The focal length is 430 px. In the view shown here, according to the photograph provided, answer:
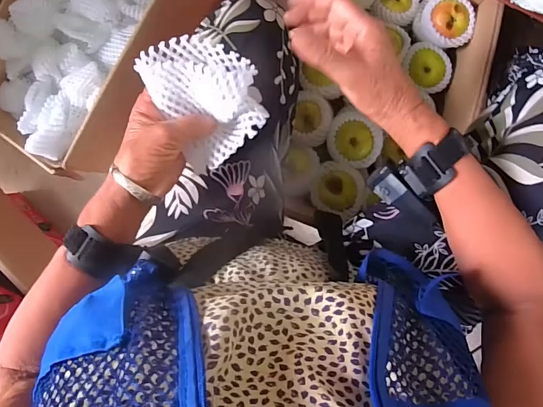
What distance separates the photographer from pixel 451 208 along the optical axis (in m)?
0.334

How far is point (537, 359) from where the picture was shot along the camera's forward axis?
0.792ft

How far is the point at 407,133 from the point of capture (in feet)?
1.052

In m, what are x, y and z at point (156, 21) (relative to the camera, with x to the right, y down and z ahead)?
(-0.166, -0.258, 0.563)

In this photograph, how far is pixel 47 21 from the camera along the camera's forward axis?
1.917ft

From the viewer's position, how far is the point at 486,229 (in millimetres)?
309

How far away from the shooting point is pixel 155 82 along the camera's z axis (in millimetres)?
331

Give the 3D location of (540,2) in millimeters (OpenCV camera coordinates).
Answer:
(271, -185, 330)

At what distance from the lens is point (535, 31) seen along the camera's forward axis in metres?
0.659

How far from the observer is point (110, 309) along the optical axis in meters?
0.252

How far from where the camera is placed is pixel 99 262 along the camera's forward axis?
1.094 feet
